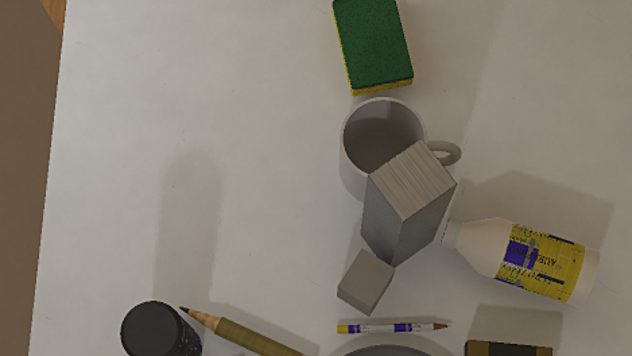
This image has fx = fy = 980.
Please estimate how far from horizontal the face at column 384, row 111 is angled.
90 degrees

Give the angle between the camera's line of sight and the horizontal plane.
73 degrees

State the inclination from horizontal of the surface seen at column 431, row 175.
0 degrees

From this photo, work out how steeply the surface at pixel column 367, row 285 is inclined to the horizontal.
0 degrees

